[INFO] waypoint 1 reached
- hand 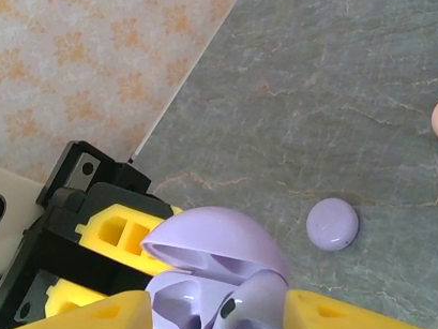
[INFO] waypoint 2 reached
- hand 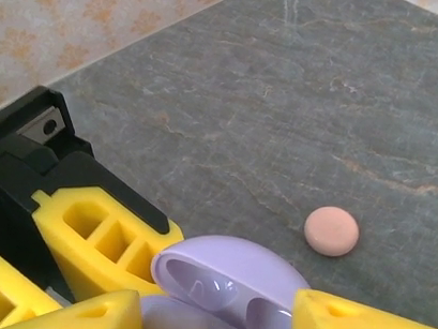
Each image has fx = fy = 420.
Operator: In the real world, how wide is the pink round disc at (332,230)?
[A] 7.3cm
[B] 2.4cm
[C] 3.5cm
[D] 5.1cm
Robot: D
